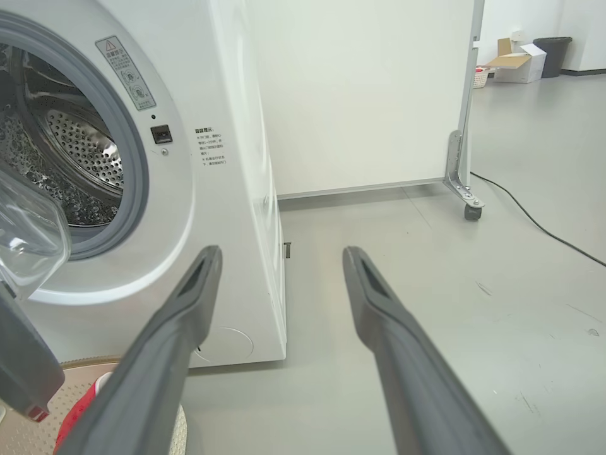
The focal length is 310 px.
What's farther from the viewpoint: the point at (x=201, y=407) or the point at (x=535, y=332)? The point at (x=535, y=332).
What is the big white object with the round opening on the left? It is a front-loading washing machine with its door open.
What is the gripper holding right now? The gripper isn't holding anything; there is only open space between its fingers.
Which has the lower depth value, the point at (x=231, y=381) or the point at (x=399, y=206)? The point at (x=231, y=381).
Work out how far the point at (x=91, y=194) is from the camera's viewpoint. 70.6 cm.
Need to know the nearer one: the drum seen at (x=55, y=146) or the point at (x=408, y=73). The drum seen at (x=55, y=146).
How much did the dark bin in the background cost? The photo can't tell me that.
